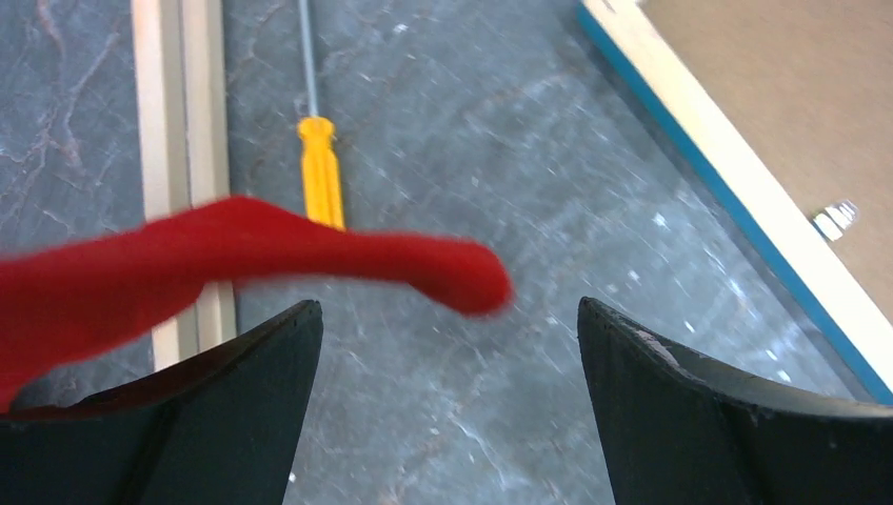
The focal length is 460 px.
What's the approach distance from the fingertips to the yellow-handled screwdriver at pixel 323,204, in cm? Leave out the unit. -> 6.9
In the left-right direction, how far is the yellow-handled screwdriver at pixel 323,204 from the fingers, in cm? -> left 5.7
